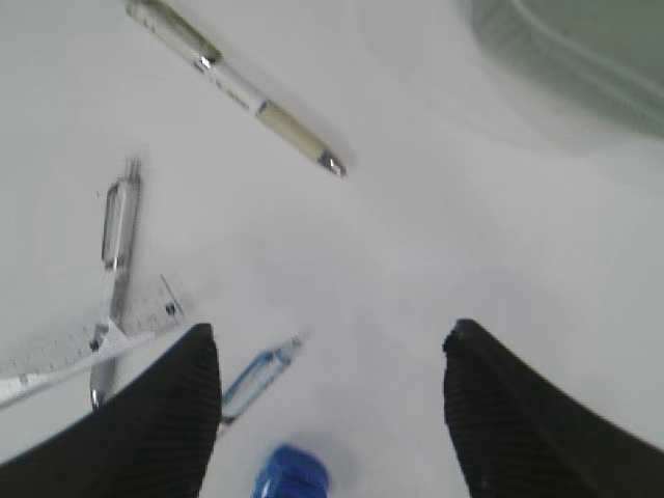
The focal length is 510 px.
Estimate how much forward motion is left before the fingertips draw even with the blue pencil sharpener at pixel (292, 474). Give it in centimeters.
10.0 cm
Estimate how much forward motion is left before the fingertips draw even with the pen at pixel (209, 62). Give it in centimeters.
17.3 cm
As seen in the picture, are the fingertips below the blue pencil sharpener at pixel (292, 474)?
no
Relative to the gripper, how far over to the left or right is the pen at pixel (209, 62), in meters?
0.058 m left
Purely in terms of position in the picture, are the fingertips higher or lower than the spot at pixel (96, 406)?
higher
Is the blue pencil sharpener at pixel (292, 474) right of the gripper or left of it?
left
